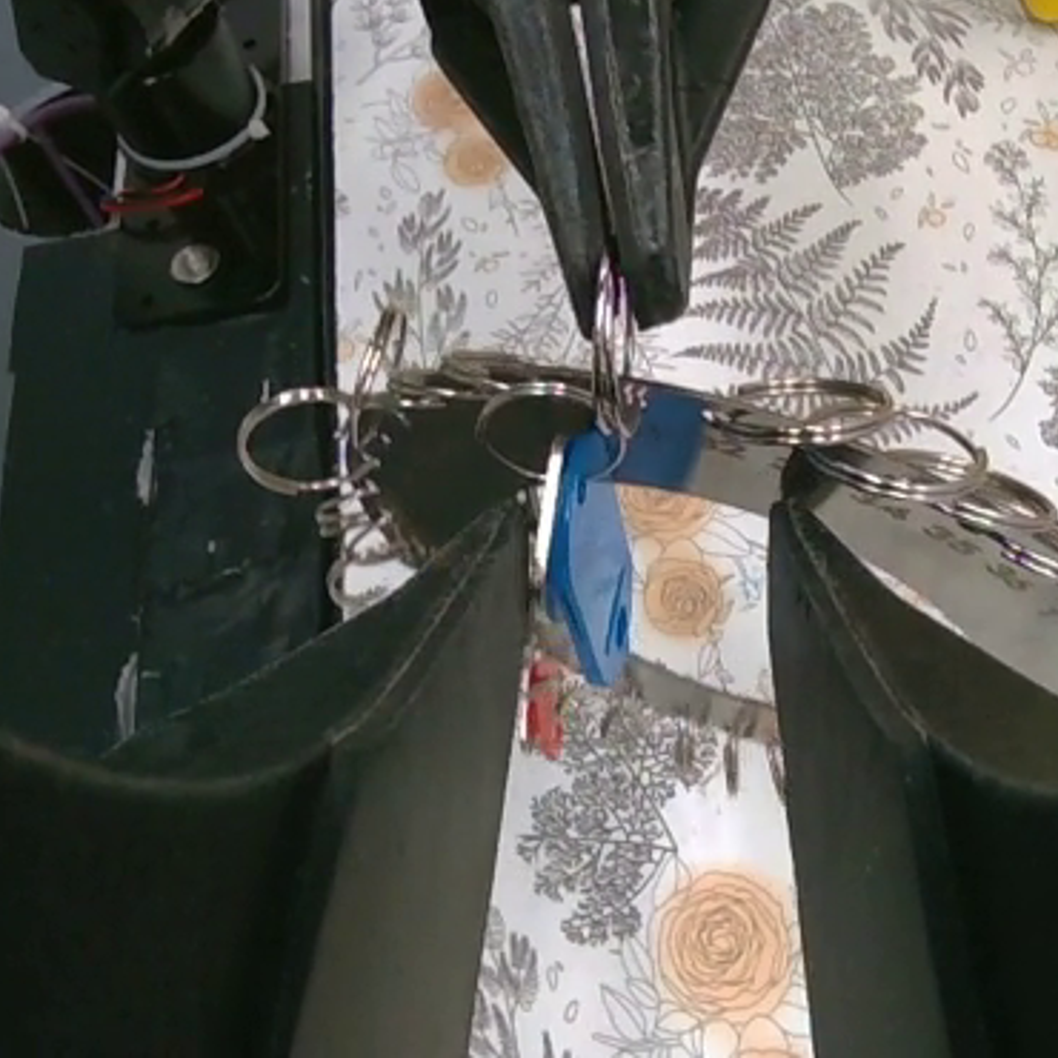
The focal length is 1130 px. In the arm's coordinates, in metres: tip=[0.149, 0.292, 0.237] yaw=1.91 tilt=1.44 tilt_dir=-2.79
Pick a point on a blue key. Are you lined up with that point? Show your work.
Blue key: at (587, 559)
Where the gripper would land, going straight down: (699, 848)
Error right in the image ≈ -0.009 m
Error up in the image ≈ 0.002 m
Image right, in the arm's axes = (cos(yaw), sin(yaw)) = (cos(1.91), sin(1.91)) = (-0.333, 0.943)
Image up, in the arm's axes = (-sin(yaw), cos(yaw)) = (-0.943, -0.333)
Move = error right · image right + error up · image up = -0.009 · (-0.333, 0.943) + 0.002 · (-0.943, -0.333) = (0.001, -0.009) m
Goal = tip + move = (0.149, 0.292) + (0.001, -0.009) = (0.150, 0.283) m
Length of the move = √(0.001² + (-0.009)²) = 0.009 m
Lined up (within 0.02 m)? 0.009 < 0.02, so yes
